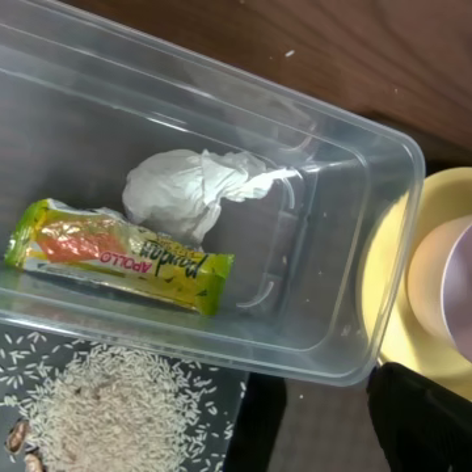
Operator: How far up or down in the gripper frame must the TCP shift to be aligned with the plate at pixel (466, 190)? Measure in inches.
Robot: down: 1.6
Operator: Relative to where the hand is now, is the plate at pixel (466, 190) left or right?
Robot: right
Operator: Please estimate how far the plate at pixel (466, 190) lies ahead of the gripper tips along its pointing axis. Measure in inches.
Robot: 9.7
